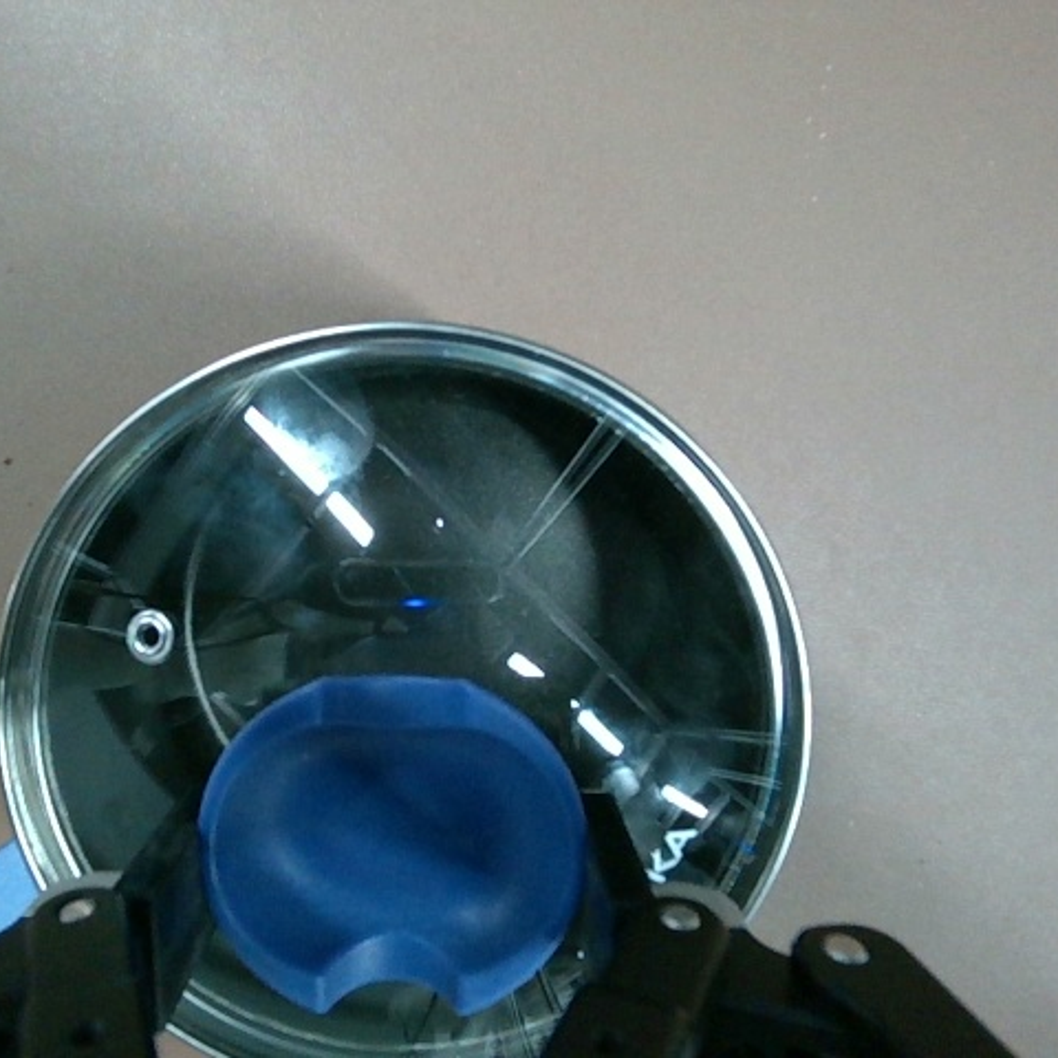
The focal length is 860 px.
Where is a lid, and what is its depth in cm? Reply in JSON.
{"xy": [386, 497], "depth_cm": 22.2}
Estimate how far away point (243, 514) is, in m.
0.20
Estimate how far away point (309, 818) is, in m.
0.14
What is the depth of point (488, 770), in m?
0.14
